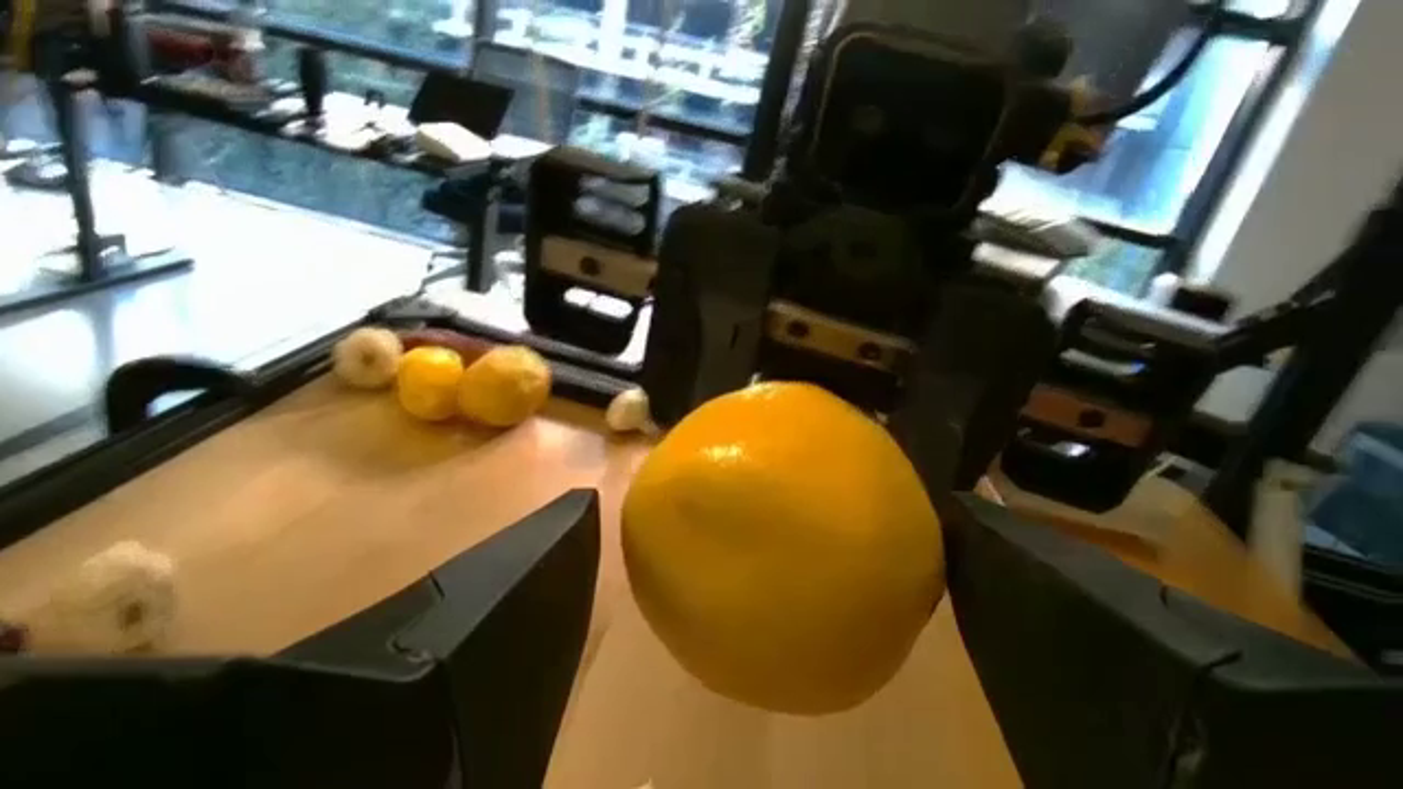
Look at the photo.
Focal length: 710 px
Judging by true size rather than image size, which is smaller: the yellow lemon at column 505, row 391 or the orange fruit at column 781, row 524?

the orange fruit

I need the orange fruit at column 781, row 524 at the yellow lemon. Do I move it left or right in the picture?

left

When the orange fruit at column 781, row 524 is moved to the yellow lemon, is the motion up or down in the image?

up

